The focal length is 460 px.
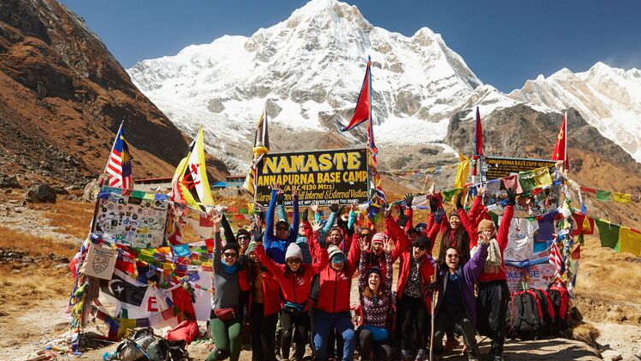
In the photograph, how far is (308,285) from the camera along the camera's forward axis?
20.0 feet

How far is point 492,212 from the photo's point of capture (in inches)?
392

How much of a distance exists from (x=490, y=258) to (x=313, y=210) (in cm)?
387

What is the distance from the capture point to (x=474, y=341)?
5745mm

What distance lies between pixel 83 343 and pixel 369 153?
651 centimetres

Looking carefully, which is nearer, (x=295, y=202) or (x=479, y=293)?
(x=479, y=293)

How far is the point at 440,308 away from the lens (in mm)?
5920

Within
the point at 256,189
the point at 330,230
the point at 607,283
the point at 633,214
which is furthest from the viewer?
the point at 633,214

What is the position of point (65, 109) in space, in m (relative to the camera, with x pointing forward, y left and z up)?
(67.48, 37.06, 10.27)

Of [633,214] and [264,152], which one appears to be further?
[633,214]

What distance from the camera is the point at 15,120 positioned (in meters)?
54.2

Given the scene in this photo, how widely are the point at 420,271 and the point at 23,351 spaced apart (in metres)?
6.27

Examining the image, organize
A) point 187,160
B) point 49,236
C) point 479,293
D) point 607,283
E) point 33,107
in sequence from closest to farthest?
1. point 479,293
2. point 187,160
3. point 607,283
4. point 49,236
5. point 33,107

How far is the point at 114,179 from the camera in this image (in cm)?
1023

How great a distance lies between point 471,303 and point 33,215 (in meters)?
24.5

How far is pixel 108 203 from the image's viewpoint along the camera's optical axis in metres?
8.12

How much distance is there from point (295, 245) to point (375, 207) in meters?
3.93

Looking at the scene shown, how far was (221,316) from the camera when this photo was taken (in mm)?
5889

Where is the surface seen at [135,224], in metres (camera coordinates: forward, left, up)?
(8.33, 3.33, -0.79)

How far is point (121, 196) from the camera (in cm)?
817

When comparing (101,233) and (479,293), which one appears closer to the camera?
(479,293)

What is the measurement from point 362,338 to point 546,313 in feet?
11.7

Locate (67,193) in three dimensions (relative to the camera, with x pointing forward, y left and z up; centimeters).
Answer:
(3488, 1903, -97)
